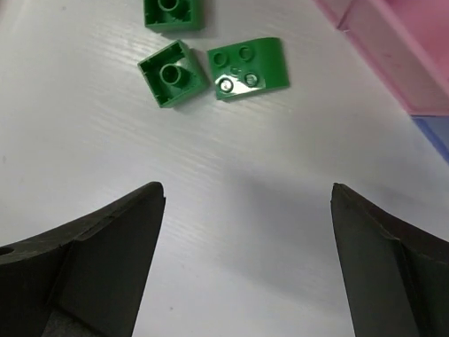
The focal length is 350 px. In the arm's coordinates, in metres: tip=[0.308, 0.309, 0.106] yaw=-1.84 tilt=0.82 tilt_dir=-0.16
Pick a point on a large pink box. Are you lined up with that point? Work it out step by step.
Large pink box: at (441, 17)
Where the gripper would land if lowered straight down: (267, 167)
Gap right in the image ≈ 0.111 m
Gap up in the image ≈ 0.097 m
Image right, in the arm's axes = (cos(yaw), sin(yaw)) = (cos(-1.84), sin(-1.84)) = (-0.266, -0.964)
Image up, in the arm's axes = (-sin(yaw), cos(yaw)) = (0.964, -0.266)
Move = gap right * image right + gap up * image up = 0.111 * (-0.266, -0.964) + 0.097 * (0.964, -0.266) = (0.064, -0.133) m
New position = tip + move = (0.308, 0.309) + (0.064, -0.133) = (0.372, 0.176) m
Distance to move = sqrt(0.064^2 + (-0.133)^2) = 0.148 m
Lined up (within 0.02 m)? 0.148 >= 0.02, so no
